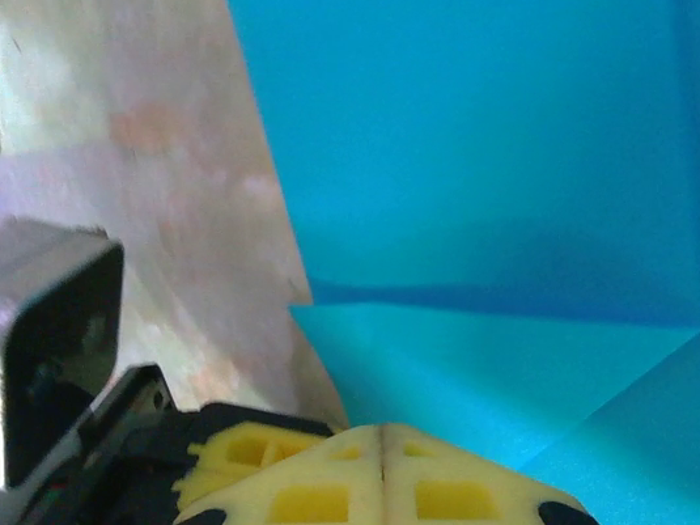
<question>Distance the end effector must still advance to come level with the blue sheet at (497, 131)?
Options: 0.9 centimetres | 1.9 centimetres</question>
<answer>1.9 centimetres</answer>
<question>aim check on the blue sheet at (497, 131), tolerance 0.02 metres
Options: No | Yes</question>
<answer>No</answer>
